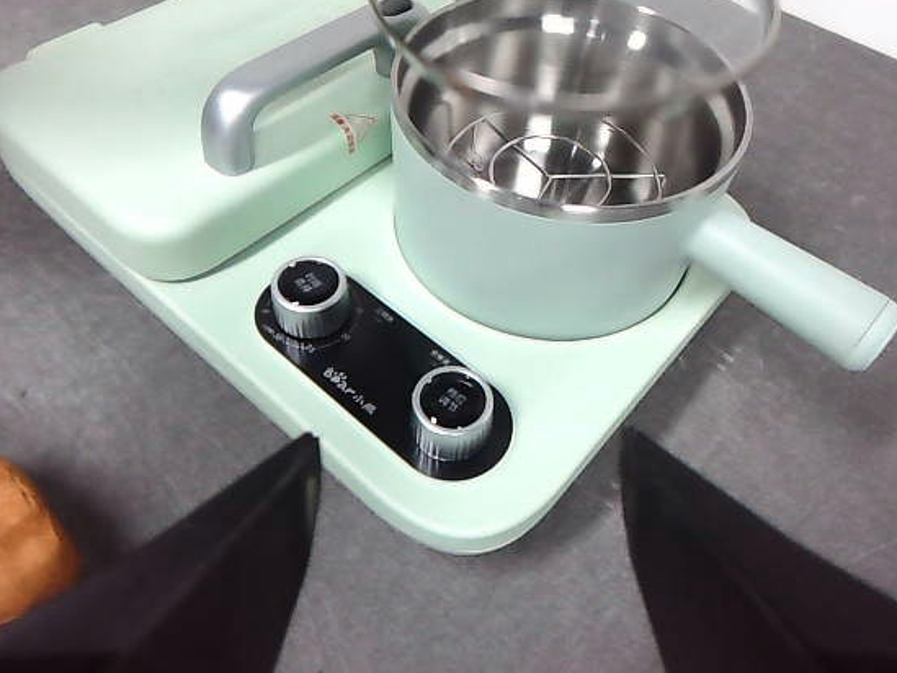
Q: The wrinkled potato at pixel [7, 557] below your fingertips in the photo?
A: yes
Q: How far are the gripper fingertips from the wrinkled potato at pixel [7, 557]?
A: approx. 237 millimeters
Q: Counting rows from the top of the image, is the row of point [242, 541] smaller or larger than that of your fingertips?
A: larger
